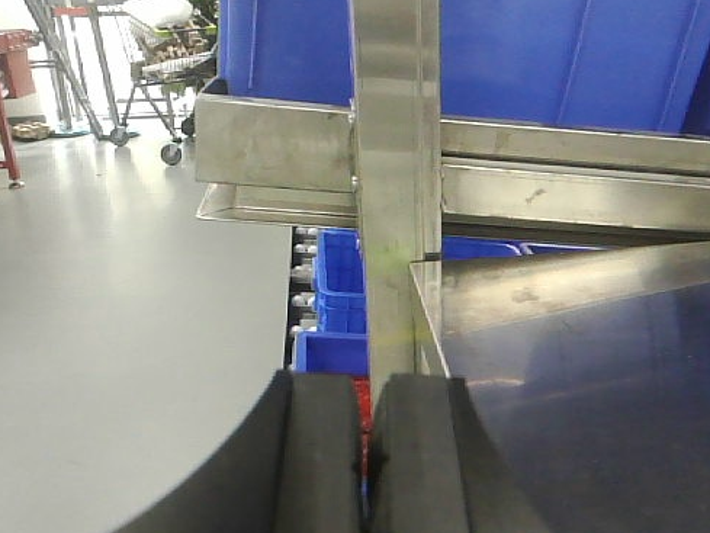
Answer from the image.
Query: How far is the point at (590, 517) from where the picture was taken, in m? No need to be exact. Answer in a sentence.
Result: Along the camera's viewing axis, the point at (590, 517) is 0.29 m out.
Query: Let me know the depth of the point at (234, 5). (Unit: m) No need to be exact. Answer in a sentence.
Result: From the lens, the point at (234, 5) is about 0.61 m away.
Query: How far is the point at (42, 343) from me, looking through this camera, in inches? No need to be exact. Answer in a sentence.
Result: The point at (42, 343) is at a depth of 78 in.
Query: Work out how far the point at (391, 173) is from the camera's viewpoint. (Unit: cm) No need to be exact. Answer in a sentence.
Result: From the viewpoint of this photo, the point at (391, 173) is 53 cm away.
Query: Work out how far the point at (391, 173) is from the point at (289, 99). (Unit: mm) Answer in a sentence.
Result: distance from the point at (391, 173) to the point at (289, 99) is roughly 153 mm
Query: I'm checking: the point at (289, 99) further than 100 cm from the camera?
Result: no
